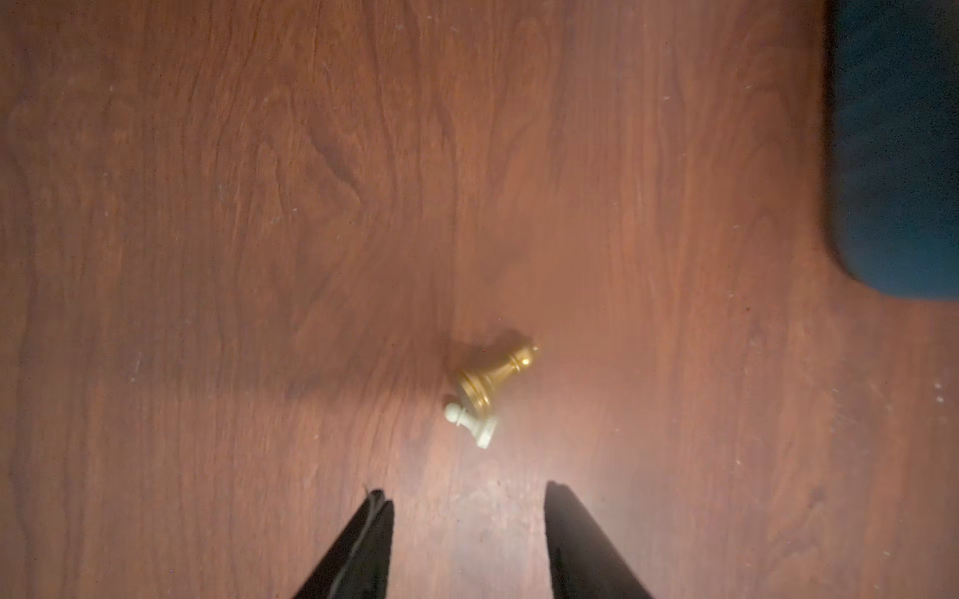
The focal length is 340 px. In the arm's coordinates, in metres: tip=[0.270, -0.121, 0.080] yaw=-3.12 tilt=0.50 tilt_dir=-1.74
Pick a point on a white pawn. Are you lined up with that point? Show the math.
White pawn: pixel (481, 429)
Where the gripper would land: (460, 417)
Gap right in the picture: about 0.009 m
Gap up in the picture: about -0.003 m
Picture right, in the arm's axes = (cos(yaw), sin(yaw)) = (cos(-3.12), sin(-3.12)) = (-1.000, -0.022)
Picture up, in the arm's axes = (-sin(yaw), cos(yaw)) = (0.022, -1.000)
Move = gap right * picture right + gap up * picture up = 0.009 * (-1.000, -0.022) + (-0.003) * (0.022, -1.000) = (-0.009, 0.003) m
Goal = tip + move = (0.270, -0.121) + (-0.009, 0.003) = (0.261, -0.118) m
Length of the move = sqrt((-0.009)^2 + 0.003^2) = 0.009 m
Lined up (within 0.02 m)? 0.009 < 0.02, so yes
